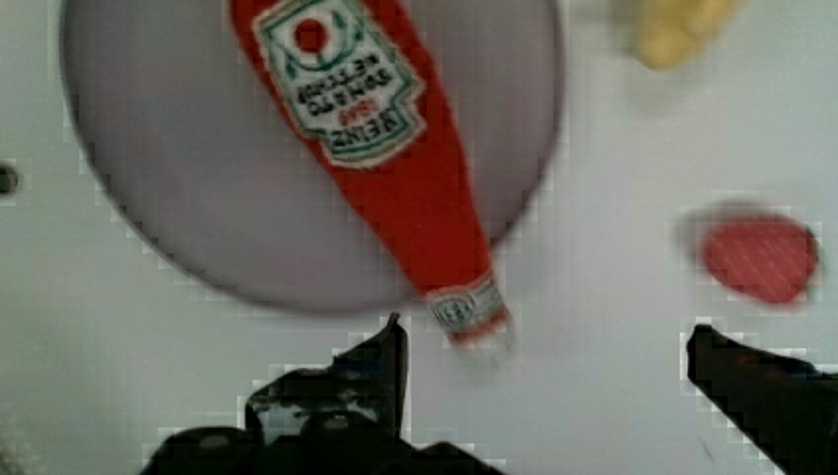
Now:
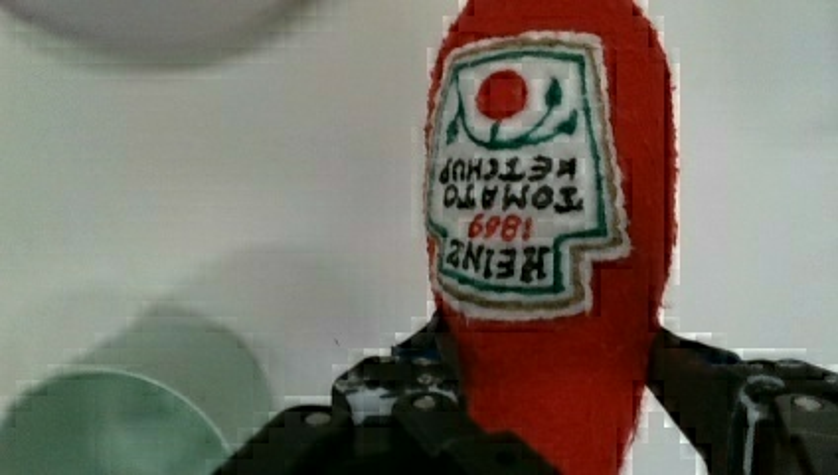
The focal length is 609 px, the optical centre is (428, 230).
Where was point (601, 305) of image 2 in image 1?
moved
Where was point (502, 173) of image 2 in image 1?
moved
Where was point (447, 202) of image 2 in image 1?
moved
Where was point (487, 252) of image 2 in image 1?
moved
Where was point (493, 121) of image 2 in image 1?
moved
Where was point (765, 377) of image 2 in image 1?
on the gripper
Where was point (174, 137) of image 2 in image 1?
out of view
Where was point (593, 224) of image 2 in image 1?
moved
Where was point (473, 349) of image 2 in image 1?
moved
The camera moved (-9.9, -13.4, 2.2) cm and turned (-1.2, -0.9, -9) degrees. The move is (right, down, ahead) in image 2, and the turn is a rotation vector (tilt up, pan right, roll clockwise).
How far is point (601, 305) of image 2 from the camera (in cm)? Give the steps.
In image 1: it moved, so can't triangulate
Depth ≈ 14.0 cm
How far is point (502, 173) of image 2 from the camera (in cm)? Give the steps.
In image 1: it moved, so can't triangulate
Depth ≈ 13.7 cm
